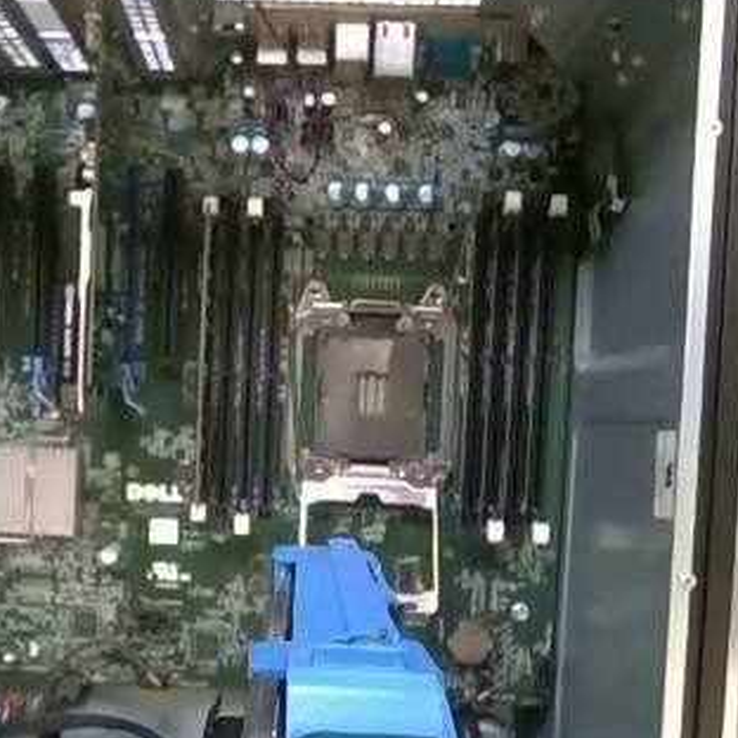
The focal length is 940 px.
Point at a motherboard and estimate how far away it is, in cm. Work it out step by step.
Position in the image: (244, 311)
Endpoints: (222, 684), (234, 58)
Span in pixels = √((234 - 222)² + (684 - 58)²) = 626 px
Physical span ≈ 29.6 cm
Distance = focal length × physical span / span in pixels = 940 × 29.6 / 626 = 44.4 cm
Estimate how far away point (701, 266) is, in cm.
29.0
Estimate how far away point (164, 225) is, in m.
0.44
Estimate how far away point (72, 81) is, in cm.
44.5
